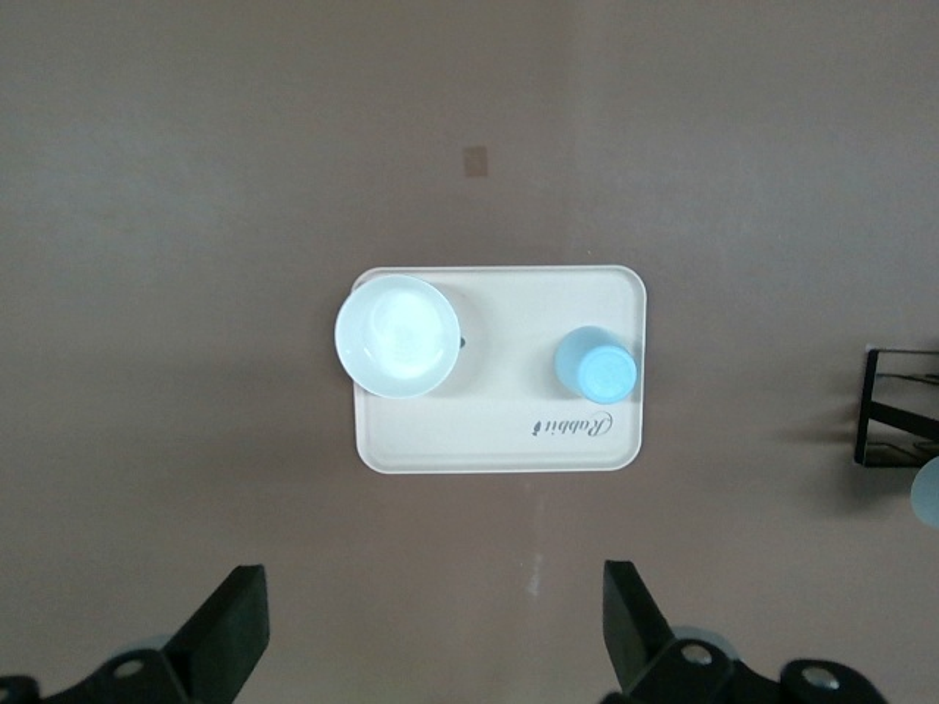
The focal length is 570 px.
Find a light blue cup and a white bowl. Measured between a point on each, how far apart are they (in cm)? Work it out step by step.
Light blue cup: at (594, 365), depth: about 52.0 cm
White bowl: at (396, 323), depth: about 58.1 cm
Gap across the image: about 19.4 cm
Depth gap = 58.1 - 52.0 = 6.1 cm
Distance = sqrt(gap across the image^2 + depth gap^2) = sqrt(19.4^2 + 6.1^2) = 20.3 cm
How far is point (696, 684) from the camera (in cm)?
9.6
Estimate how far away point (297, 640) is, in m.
0.651
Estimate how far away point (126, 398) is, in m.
0.607
